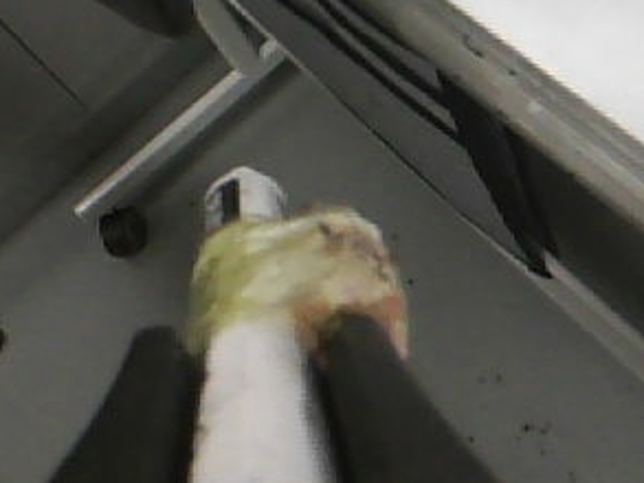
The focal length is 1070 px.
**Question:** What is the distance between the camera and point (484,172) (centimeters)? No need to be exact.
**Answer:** 59cm

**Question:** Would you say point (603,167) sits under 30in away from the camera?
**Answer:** yes

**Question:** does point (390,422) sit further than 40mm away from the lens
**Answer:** yes

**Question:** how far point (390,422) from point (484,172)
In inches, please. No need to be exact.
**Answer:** 20in

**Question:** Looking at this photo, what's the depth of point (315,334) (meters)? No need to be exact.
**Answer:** 0.11m

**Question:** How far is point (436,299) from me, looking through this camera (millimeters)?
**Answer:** 1223mm

